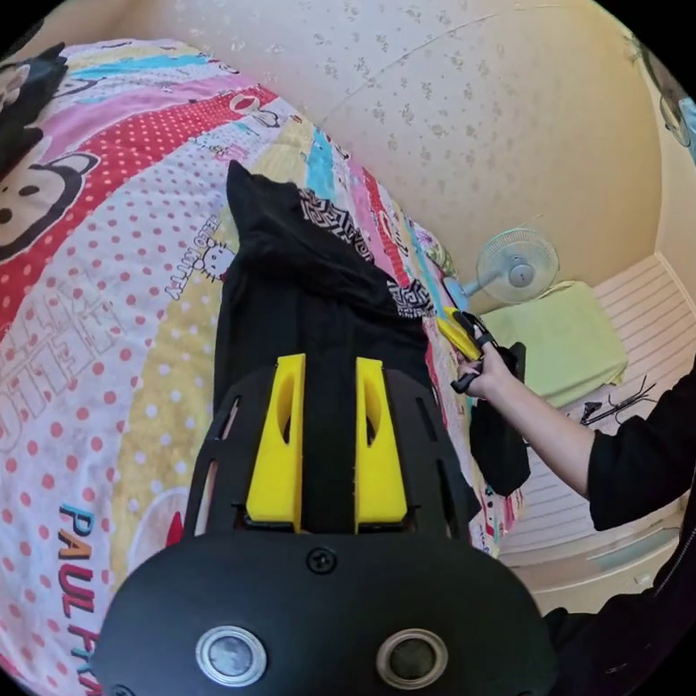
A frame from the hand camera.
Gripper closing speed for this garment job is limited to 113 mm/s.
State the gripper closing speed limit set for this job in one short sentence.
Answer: The gripper closing speed limit is 113 mm/s.
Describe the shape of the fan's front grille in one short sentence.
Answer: The fan's front grille is round.
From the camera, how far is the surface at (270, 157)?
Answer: about 448 mm
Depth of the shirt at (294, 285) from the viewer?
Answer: about 322 mm
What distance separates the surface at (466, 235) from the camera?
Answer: about 1566 mm
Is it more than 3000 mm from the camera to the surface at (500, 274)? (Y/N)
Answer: N
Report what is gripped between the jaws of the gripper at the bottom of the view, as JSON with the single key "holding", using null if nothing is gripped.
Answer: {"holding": null}
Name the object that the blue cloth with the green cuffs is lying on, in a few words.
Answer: The cloth is black, with black-and-white patterned parts; it's on a bed.
